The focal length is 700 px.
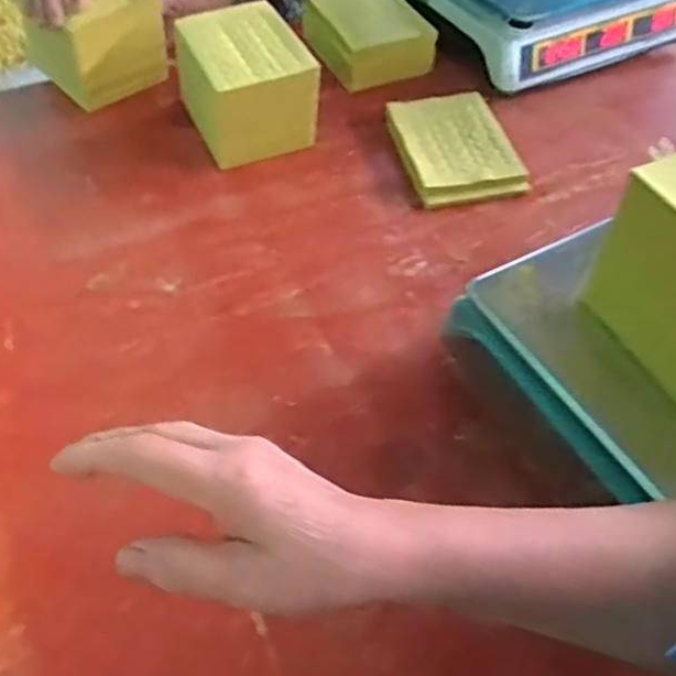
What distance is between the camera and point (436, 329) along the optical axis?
2.095 ft

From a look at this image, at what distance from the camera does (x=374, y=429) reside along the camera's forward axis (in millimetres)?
584

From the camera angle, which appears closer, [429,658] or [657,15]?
[429,658]

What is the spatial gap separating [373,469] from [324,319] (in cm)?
15.5

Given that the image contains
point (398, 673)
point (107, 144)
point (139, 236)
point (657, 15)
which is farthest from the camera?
point (657, 15)

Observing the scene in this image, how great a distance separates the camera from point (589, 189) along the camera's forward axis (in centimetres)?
77.7

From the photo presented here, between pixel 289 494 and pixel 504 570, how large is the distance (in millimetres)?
105

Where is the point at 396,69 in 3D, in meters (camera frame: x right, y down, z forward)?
(0.074, -0.339, 0.875)

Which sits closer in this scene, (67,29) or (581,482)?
(581,482)

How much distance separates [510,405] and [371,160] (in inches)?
13.90

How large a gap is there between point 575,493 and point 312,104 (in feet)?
1.572

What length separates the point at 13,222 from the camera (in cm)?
71.9

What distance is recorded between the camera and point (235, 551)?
11.87 inches

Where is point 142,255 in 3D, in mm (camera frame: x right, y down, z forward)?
(-196, -82, 687)

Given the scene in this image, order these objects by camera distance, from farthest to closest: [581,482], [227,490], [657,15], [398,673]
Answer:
[657,15], [581,482], [398,673], [227,490]

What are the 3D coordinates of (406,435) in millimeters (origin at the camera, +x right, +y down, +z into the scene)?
(57, 80, 585)

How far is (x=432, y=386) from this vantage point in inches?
23.94

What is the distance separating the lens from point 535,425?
1.880 feet

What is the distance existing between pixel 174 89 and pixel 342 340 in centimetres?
45.9

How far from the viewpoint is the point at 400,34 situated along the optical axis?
87.1cm

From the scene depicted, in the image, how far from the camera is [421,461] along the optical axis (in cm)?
57.4

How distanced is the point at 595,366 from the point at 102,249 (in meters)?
0.473
